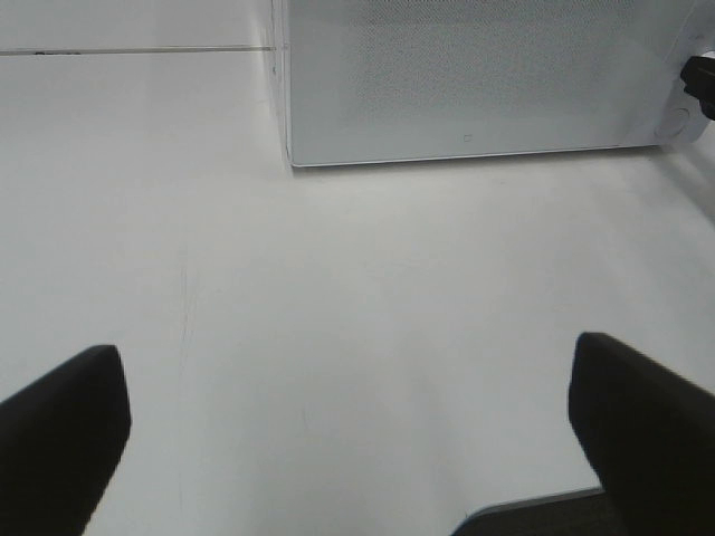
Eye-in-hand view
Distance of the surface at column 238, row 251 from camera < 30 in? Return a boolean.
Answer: true
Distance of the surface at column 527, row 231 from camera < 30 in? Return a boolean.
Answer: true
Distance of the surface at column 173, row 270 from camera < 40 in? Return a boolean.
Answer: true
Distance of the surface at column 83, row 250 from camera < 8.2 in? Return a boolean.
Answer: false
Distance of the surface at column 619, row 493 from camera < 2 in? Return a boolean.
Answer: false
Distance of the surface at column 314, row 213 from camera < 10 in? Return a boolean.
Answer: false
